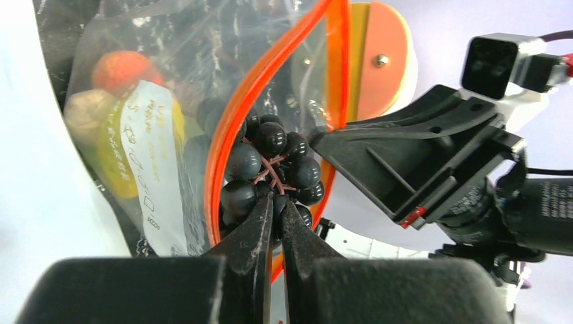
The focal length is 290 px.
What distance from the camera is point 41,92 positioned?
0.487 feet

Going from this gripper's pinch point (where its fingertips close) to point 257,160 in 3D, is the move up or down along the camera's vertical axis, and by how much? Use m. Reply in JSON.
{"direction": "up", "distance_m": 0.021}

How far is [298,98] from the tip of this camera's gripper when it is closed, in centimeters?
7.4

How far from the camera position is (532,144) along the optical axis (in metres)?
0.62

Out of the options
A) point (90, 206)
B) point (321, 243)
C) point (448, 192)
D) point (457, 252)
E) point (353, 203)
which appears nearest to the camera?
point (321, 243)

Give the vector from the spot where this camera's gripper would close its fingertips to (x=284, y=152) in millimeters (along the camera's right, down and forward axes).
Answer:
(4, -25, 6)

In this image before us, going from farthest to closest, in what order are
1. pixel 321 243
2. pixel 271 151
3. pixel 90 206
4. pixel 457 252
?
pixel 457 252 → pixel 90 206 → pixel 271 151 → pixel 321 243

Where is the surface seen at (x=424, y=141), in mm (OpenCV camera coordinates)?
(96, -16, 196)

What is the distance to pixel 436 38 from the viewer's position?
2.207 feet

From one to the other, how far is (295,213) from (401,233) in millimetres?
777

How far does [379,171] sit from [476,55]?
0.12m

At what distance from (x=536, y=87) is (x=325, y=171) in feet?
0.52

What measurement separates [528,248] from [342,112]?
22.0 centimetres

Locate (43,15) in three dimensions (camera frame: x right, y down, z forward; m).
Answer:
(-0.213, -0.134, 0.259)

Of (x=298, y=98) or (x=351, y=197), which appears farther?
(x=351, y=197)

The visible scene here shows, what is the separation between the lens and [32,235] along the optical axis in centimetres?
23.4

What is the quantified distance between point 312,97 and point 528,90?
0.16 meters

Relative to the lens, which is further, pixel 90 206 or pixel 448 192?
pixel 448 192

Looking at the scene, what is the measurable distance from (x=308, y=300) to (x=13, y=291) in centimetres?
33.4

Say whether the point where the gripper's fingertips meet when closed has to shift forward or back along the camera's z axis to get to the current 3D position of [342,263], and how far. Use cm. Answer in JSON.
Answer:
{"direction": "back", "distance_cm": 11.6}

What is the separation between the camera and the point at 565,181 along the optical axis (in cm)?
21.4

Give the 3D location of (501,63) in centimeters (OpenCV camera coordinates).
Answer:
(15.6, -7.2, 20.5)

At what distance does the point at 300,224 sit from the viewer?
10.1 cm

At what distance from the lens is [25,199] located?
22.2 cm

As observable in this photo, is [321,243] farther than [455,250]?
No

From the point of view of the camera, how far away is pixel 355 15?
1.762 ft

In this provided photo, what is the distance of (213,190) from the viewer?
0.445 ft
